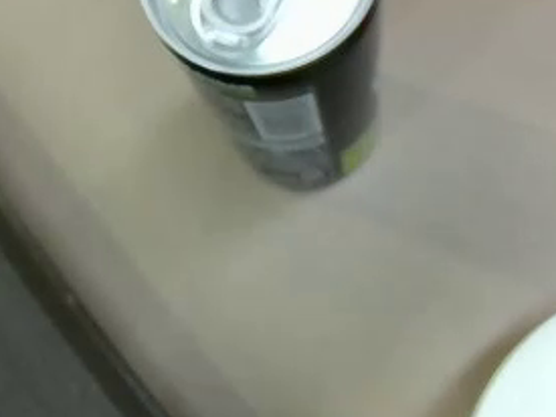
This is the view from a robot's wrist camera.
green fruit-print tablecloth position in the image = no green fruit-print tablecloth visible
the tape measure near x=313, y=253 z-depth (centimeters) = no tape measure visible
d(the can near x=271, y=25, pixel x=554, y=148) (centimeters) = 14.6
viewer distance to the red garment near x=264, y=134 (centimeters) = not found
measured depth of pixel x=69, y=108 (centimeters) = 25.5
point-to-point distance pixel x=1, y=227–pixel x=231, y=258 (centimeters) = 8.0
